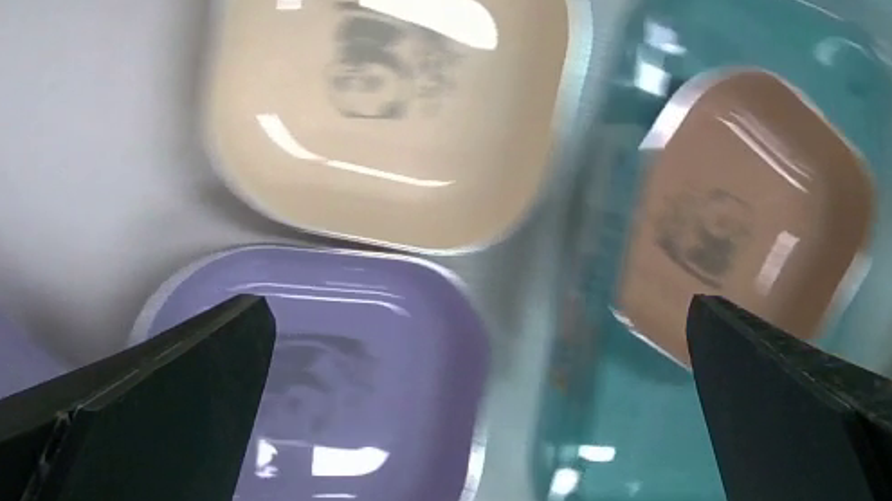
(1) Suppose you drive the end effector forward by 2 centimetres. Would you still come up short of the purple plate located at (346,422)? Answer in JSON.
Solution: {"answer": true}
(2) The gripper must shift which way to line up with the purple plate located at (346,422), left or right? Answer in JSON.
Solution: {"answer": "left"}
